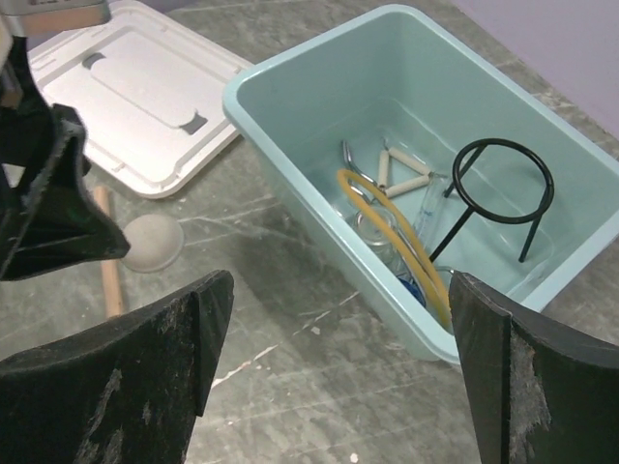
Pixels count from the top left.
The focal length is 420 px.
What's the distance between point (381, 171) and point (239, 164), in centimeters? 16.3 cm
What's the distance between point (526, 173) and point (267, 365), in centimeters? 29.5 cm
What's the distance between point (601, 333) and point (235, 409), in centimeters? 35.2 cm
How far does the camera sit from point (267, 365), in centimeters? 38.5 cm
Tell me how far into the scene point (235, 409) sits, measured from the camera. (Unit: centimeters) 36.9 cm
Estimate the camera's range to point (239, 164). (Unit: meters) 0.493 m
